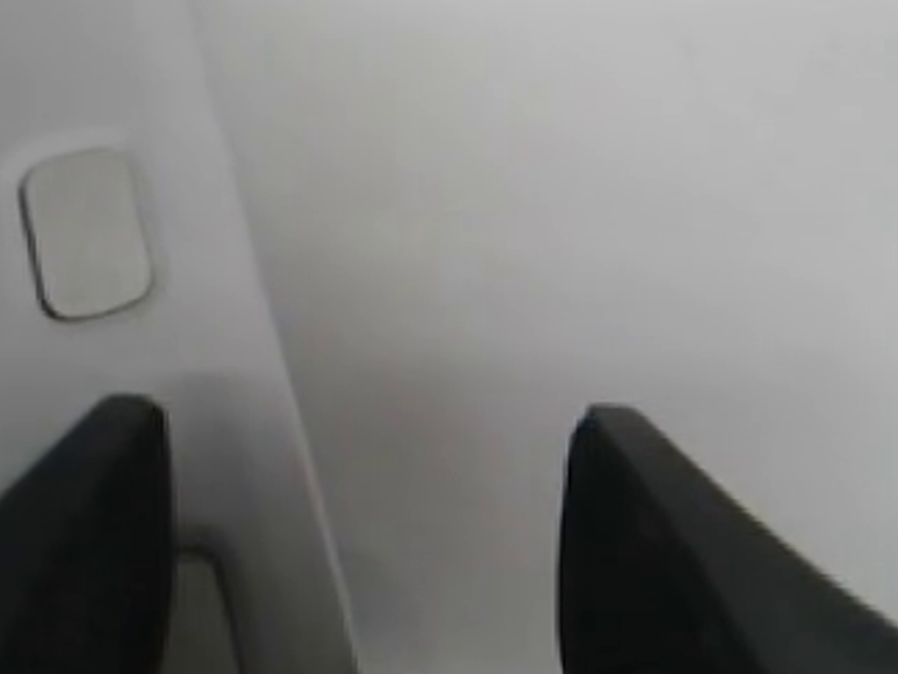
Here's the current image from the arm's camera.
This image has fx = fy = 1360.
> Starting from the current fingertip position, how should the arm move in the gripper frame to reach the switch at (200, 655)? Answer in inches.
0.6 inches left, then 0.2 inches down, then 0.2 inches back
